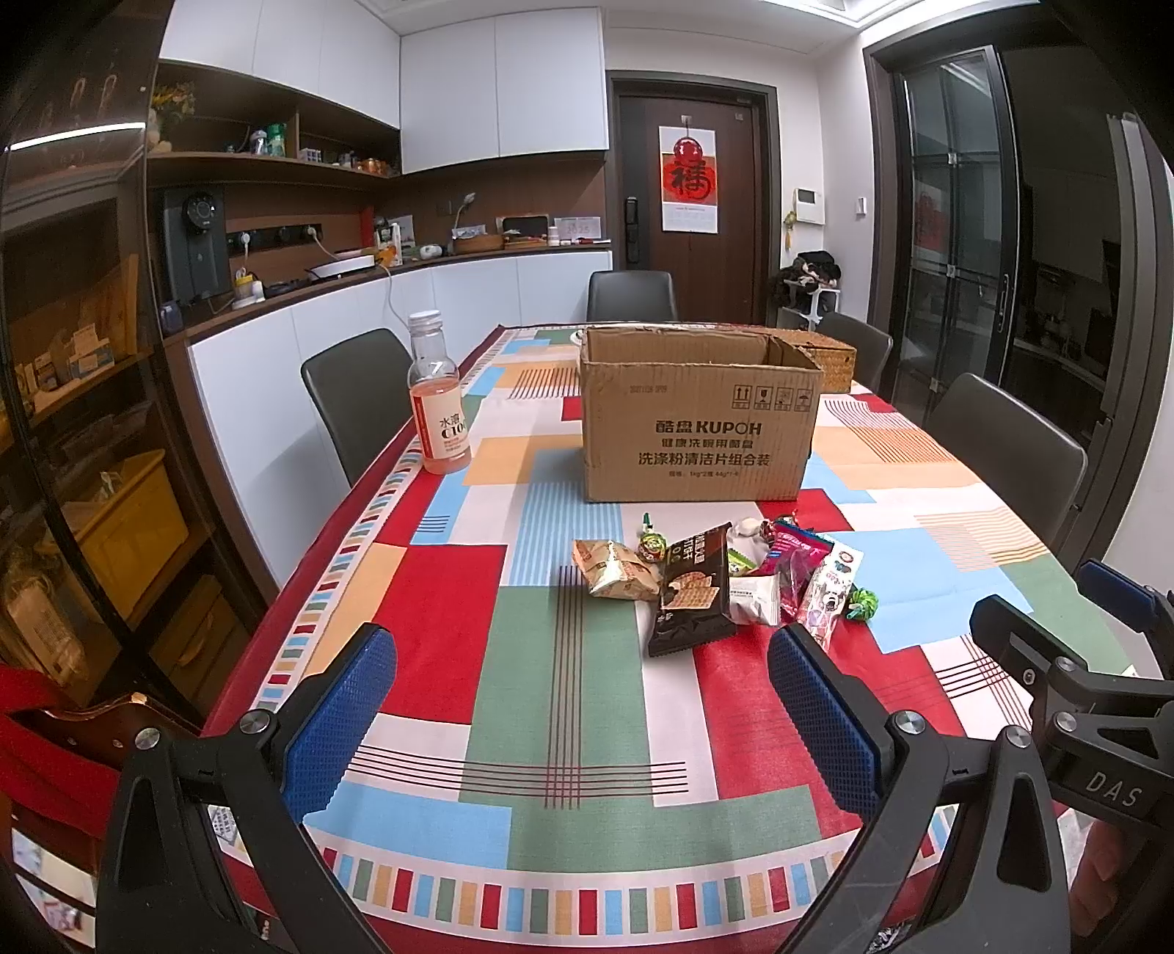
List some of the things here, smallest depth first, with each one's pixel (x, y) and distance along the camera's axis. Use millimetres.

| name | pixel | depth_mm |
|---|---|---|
| black snack package | [693, 610] | 290 |
| green wrapped candy | [863, 604] | 294 |
| white snack package | [753, 599] | 302 |
| white snack package | [828, 591] | 311 |
| brown snack package | [610, 569] | 325 |
| green wrapped candy | [652, 547] | 375 |
| cardboard box | [677, 413] | 404 |
| clear plastic bottle | [434, 381] | 487 |
| brown woven basket | [836, 359] | 727 |
| dark gray chair | [873, 346] | 837 |
| dark gray chair | [357, 386] | 906 |
| dark gray chair | [631, 296] | 1804 |
| red wall calendar | [688, 160] | 2005 |

